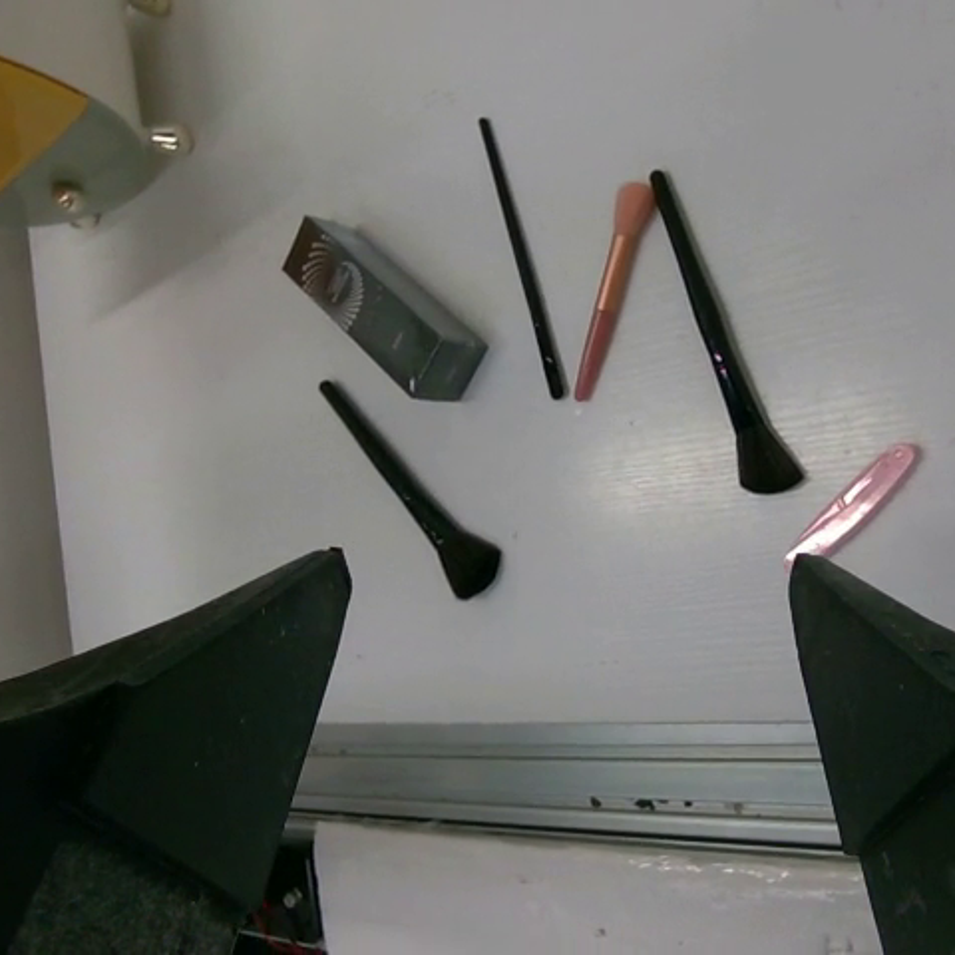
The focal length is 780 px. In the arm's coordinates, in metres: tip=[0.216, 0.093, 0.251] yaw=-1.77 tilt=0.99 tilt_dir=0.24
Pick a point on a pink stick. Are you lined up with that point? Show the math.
Pink stick: pixel (852, 500)
Where the gripper would land if lowered straight down: (875, 511)
Error right in the picture ~ -0.010 m
Error up in the picture ~ 0.004 m
Picture right, in the arm's axes = (cos(yaw), sin(yaw)) = (cos(-1.77), sin(-1.77)) = (-0.198, -0.980)
Picture up, in the arm's axes = (-sin(yaw), cos(yaw)) = (0.980, -0.198)
Move = error right * picture right + error up * picture up = -0.010 * (-0.198, -0.980) + 0.004 * (0.980, -0.198) = (0.006, 0.009) m
Goal = tip + move = (0.216, 0.093) + (0.006, 0.009) = (0.222, 0.102) m
Distance to move = sqrt(0.006**2 + 0.009**2) = 0.011 m
Lined up (within 0.02 m)? 0.011 < 0.02, so yes
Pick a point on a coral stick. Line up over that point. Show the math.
Coral stick: pixel (611, 281)
Where the gripper would land if lowered straight down: (875, 511)
Error right in the picture ~ -0.133 m
Error up in the picture ~ 0.116 m
Picture right, in the arm's axes = (cos(yaw), sin(yaw)) = (cos(-1.77), sin(-1.77)) = (-0.198, -0.980)
Picture up, in the arm's axes = (-sin(yaw), cos(yaw)) = (0.980, -0.198)
Move = error right * picture right + error up * picture up = -0.133 * (-0.198, -0.980) + 0.116 * (0.980, -0.198) = (0.140, 0.107) m
Goal = tip + move = (0.216, 0.093) + (0.140, 0.107) = (0.356, 0.200) m
Distance to move = sqrt(0.140**2 + 0.107**2) = 0.176 m
Lined up already (within 0.02 m)? 0.176 >= 0.02, so no
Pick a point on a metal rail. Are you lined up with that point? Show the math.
Metal rail: pixel (577, 766)
Where the gripper would land if lowered straight down: (875, 511)
Error right in the picture ~ -0.166 m
Error up in the picture ~ -0.154 m
Picture right, in the arm's axes = (cos(yaw), sin(yaw)) = (cos(-1.77), sin(-1.77)) = (-0.198, -0.980)
Picture up, in the arm's axes = (-sin(yaw), cos(yaw)) = (0.980, -0.198)
Move = error right * picture right + error up * picture up = -0.166 * (-0.198, -0.980) + (-0.154) * (0.980, -0.198) = (-0.118, 0.193) m
Goal = tip + move = (0.216, 0.093) + (-0.118, 0.193) = (0.098, 0.286) m
Distance to move = sqrt((-0.118)**2 + 0.193**2) = 0.226 m
Lined up (within 0.02 m)? 0.226 >= 0.02, so no
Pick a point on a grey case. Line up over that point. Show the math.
Grey case: pixel (382, 331)
Where the gripper would land if lowered straight down: (875, 511)
Error right in the picture ~ -0.266 m
Error up in the picture ~ 0.096 m
Picture right, in the arm's axes = (cos(yaw), sin(yaw)) = (cos(-1.77), sin(-1.77)) = (-0.198, -0.980)
Picture up, in the arm's axes = (-sin(yaw), cos(yaw)) = (0.980, -0.198)
Move = error right * picture right + error up * picture up = -0.266 * (-0.198, -0.980) + 0.096 * (0.980, -0.198) = (0.147, 0.242) m
Goal = tip + move = (0.216, 0.093) + (0.147, 0.242) = (0.363, 0.335) m
Distance to move = sqrt(0.147**2 + 0.242**2) = 0.283 m
Lined up already (within 0.02 m)? 0.283 >= 0.02, so no
